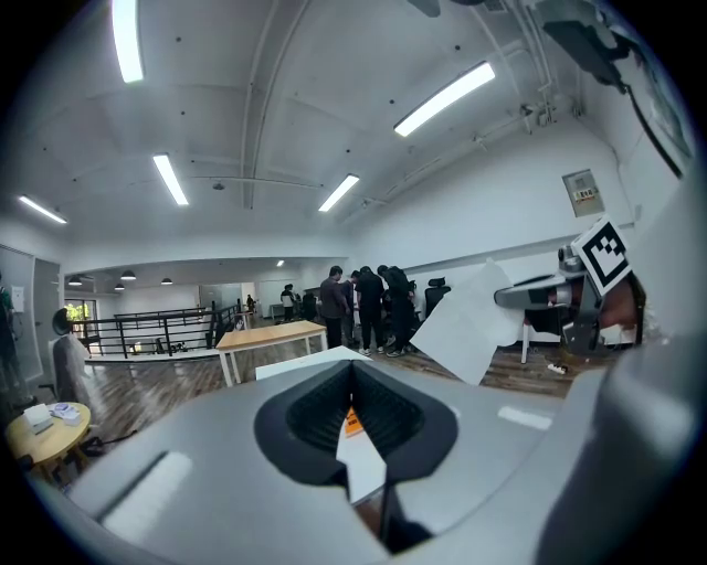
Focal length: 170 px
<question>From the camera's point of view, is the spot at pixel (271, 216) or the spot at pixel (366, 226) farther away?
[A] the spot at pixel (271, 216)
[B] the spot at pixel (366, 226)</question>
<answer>B</answer>
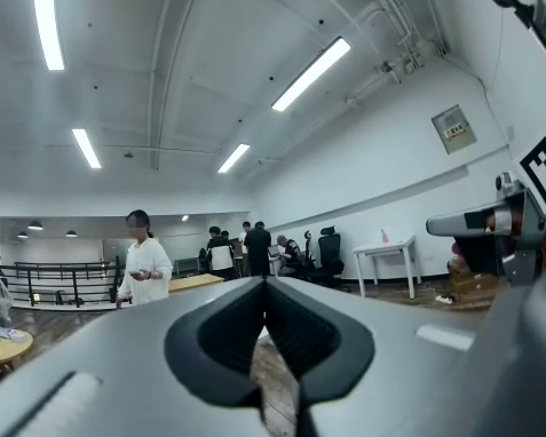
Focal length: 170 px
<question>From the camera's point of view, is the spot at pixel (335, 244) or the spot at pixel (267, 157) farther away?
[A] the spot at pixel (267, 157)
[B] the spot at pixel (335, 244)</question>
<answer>A</answer>
